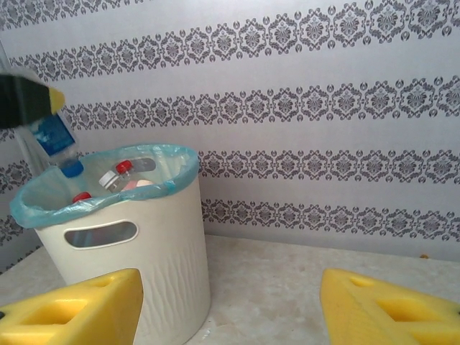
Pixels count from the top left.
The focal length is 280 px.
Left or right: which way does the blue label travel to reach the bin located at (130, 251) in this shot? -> right
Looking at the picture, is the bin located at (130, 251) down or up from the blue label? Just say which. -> down
